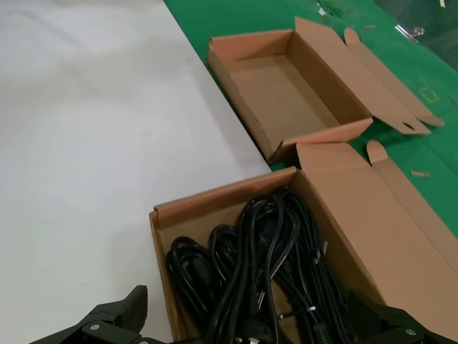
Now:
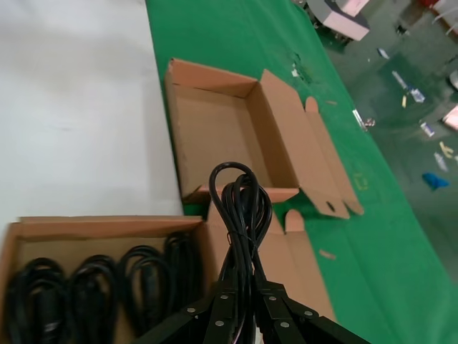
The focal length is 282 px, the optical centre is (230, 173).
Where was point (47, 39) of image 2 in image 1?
[101, 62]
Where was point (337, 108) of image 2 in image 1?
[378, 30]
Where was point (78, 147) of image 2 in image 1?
[164, 144]
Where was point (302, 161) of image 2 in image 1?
[364, 92]
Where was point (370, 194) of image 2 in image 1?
[444, 104]
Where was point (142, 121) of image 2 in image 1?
[205, 104]
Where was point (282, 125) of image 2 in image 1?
[332, 63]
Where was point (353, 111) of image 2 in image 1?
[396, 27]
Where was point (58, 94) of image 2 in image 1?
[130, 105]
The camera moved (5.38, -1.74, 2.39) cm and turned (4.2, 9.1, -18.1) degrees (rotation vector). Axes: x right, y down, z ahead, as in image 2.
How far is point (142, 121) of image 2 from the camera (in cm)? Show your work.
Same point in image 1: (205, 104)
Lens distortion: small
Without the rotation = (205, 104) rotated by (-4.2, -9.1, 18.1) degrees = (180, 113)
Parallax in x = 180 - 142 = 38 px
Pixels from centre = 180 - 230 = -50 px
Depth = (focal length × move right - pixels from centre × move ahead) / parallax = (282 × 5.38 - (-50) × 2.39) / 38 = (1517.16 - (-119.5)) / 38 = 1636.66 / 38 = 43.1 cm
